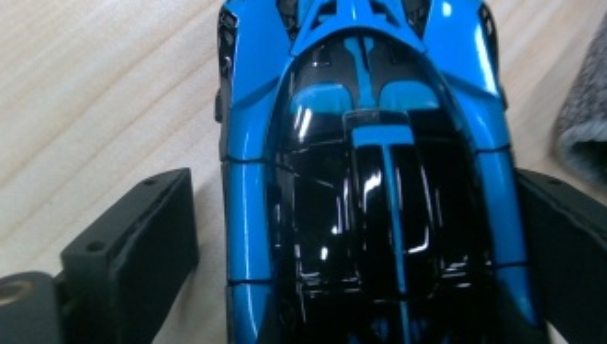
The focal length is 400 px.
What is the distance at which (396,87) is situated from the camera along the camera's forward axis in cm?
8.2

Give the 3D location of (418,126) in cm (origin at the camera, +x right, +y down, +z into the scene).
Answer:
(2.2, -0.9, 7.6)

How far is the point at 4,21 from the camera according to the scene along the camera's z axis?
0.119m

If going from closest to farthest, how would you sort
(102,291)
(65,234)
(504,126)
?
1. (102,291)
2. (504,126)
3. (65,234)

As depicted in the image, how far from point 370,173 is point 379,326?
0.083 feet

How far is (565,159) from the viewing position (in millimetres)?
111

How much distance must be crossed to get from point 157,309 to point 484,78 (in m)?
0.082

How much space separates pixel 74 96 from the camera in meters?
0.113

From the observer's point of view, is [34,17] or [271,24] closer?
[271,24]

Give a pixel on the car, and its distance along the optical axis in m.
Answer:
(359, 63), 0.084 m

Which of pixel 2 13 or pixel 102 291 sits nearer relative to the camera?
pixel 102 291

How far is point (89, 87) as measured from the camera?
0.374ft

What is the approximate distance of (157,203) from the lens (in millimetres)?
77

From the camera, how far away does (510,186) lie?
0.076 meters

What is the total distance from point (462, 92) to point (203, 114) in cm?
6.8

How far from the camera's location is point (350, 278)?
0.067 m

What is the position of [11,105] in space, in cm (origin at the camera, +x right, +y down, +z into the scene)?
(-8.2, -1.9, 11.2)
